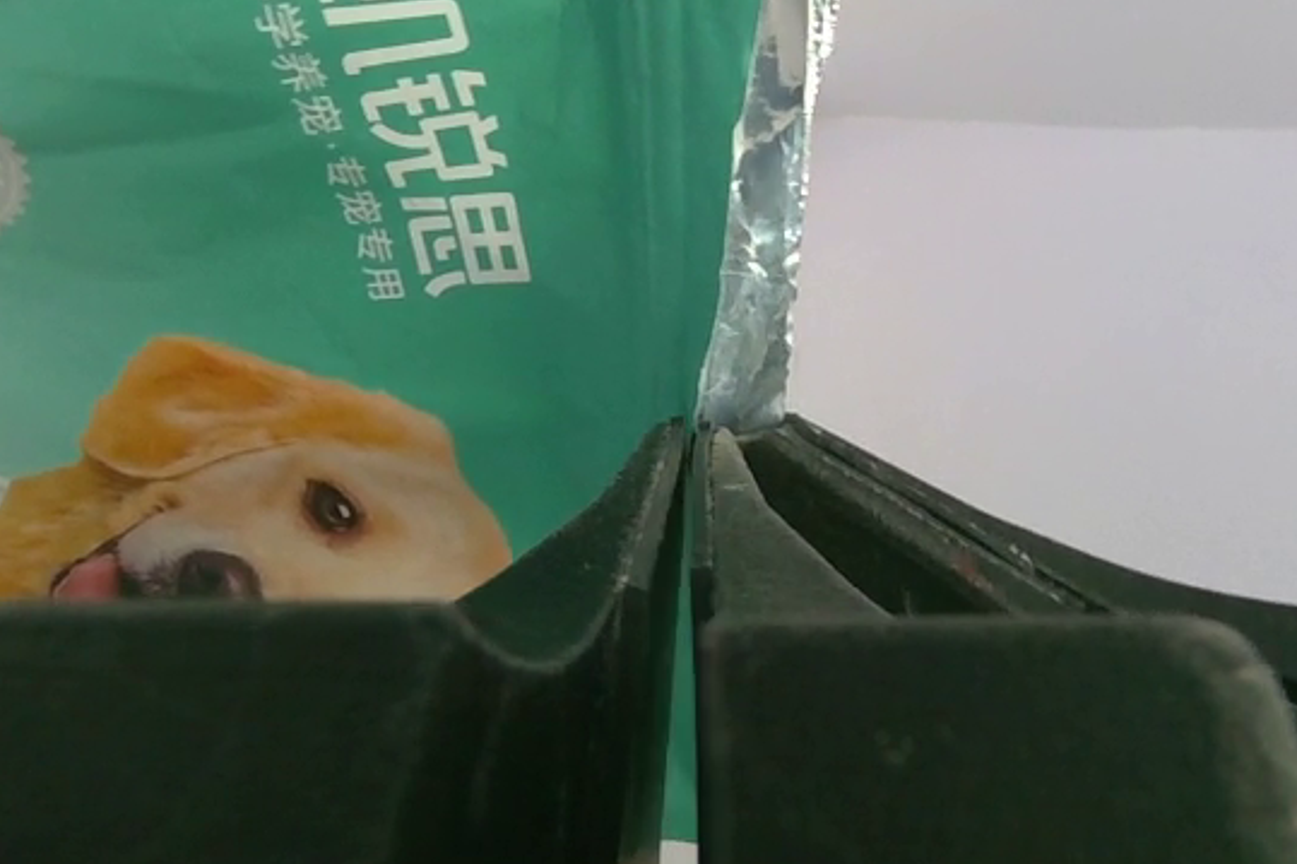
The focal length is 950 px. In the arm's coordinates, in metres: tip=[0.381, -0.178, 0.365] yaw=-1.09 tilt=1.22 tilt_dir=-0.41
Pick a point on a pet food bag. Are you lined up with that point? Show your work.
Pet food bag: at (383, 95)
Where the gripper would land if lowered straight down: (689, 447)
Offset right in the picture ≈ -0.010 m
Offset up in the picture ≈ 0.055 m
Picture right, in the arm's axes = (cos(yaw), sin(yaw)) = (cos(-1.09), sin(-1.09)) = (0.462, -0.887)
Picture up, in the arm's axes = (-sin(yaw), cos(yaw)) = (0.887, 0.462)
Move = offset right × picture right + offset up × picture up = -0.010 × (0.462, -0.887) + 0.055 × (0.887, 0.462) = (0.044, 0.034) m
New position = tip + move = (0.381, -0.178) + (0.044, 0.034) = (0.425, -0.144) m
Distance to move = √(0.044² + 0.034²) = 0.056 m
Lined up (within 0.02 m)? 0.056 ≥ 0.02, so no
